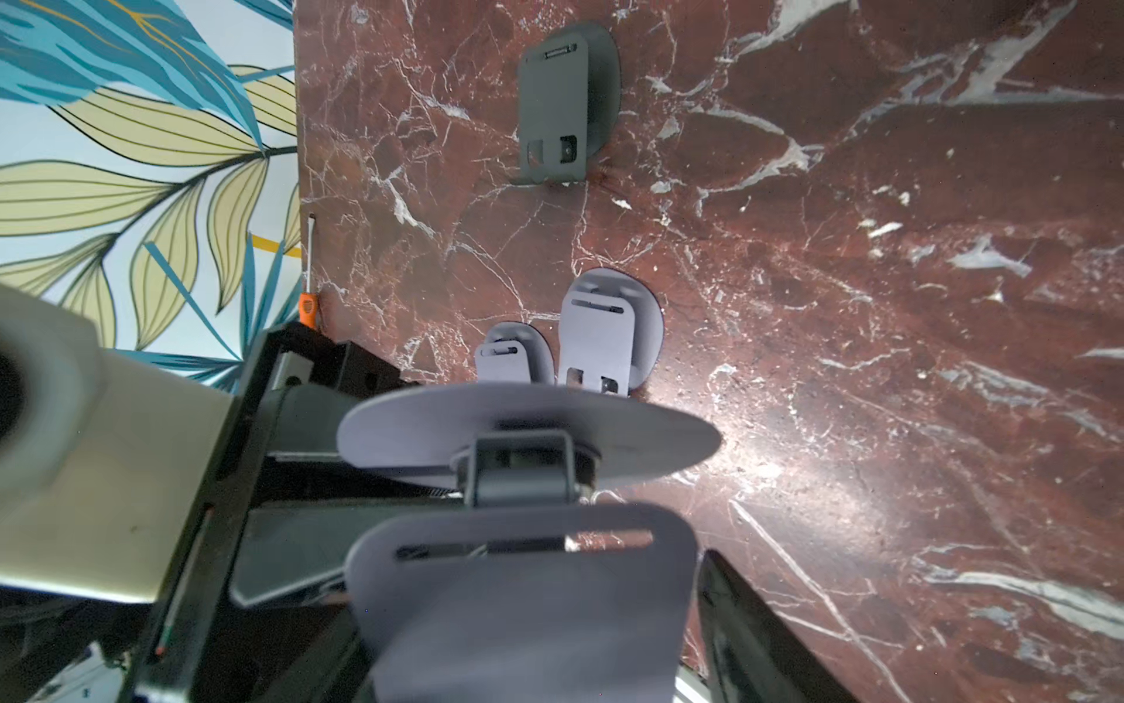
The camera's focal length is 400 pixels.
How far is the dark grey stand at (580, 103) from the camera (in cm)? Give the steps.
Actual span ≈ 7.2 cm
Opposite edges: (518, 102), (620, 104)
Span in the image = √((620 - 518)² + (104 - 102)²) = 102 px
Distance from the camera = focal length × actual span / span in the image = 400 × 7.2 / 102 = 28.2 cm
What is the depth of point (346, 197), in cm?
46.4
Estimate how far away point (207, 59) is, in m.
0.474
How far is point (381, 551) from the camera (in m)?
0.060
